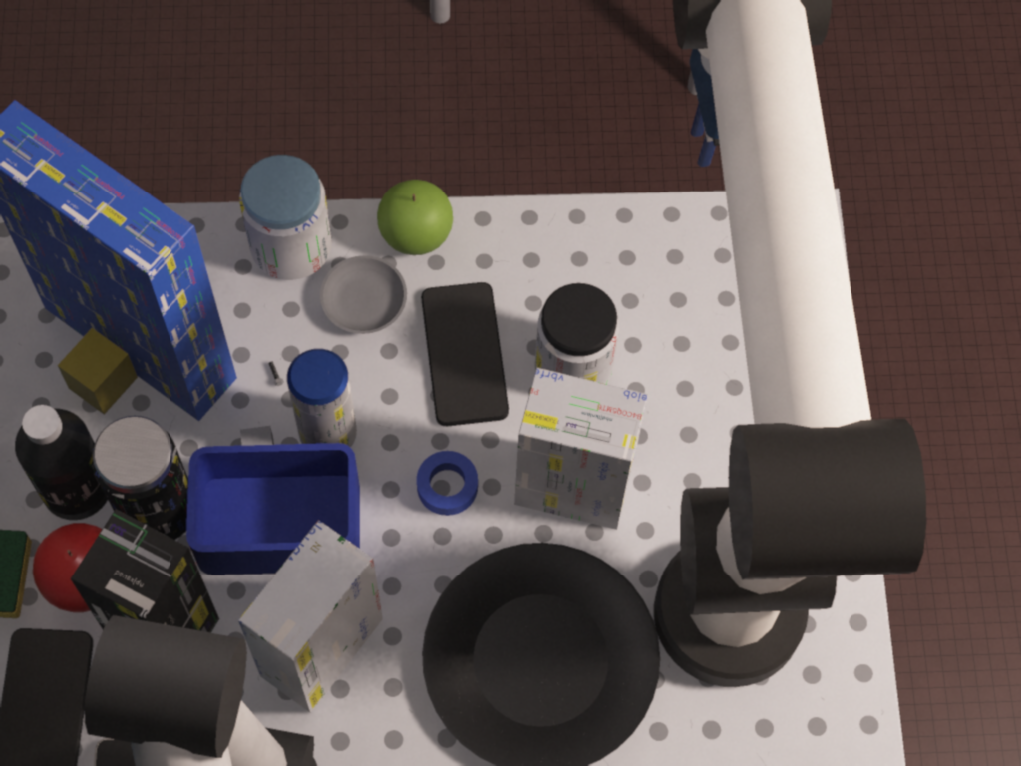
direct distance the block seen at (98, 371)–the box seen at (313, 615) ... 1.2 ft
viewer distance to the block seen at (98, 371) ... 5.7 ft
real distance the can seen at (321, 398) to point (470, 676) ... 0.9 ft
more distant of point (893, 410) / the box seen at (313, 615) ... point (893, 410)
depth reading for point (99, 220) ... 5.0 ft
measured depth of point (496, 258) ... 6.1 ft
